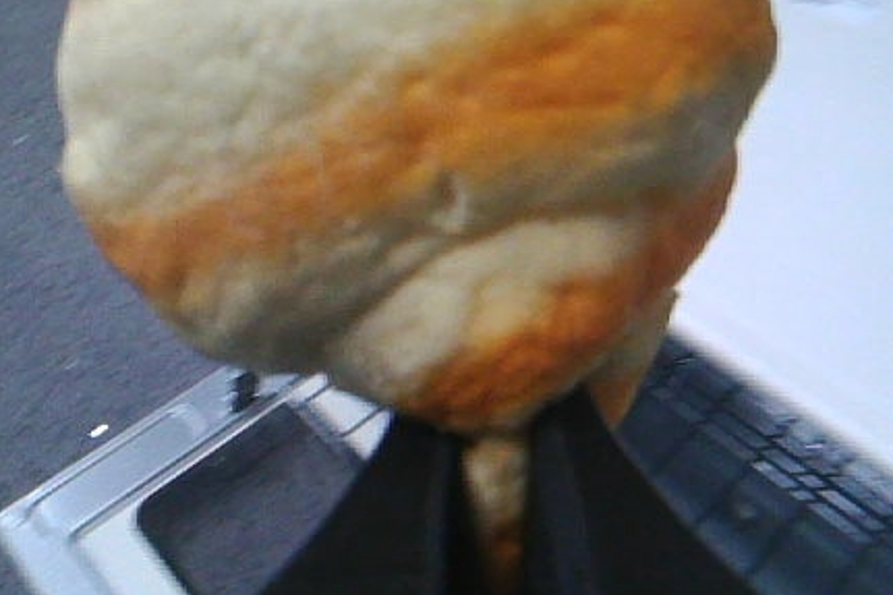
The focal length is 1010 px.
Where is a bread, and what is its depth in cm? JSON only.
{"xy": [415, 67], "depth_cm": 8.8}
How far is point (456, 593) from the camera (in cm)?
9.1
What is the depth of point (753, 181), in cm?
30.4
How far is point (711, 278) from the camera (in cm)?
27.3
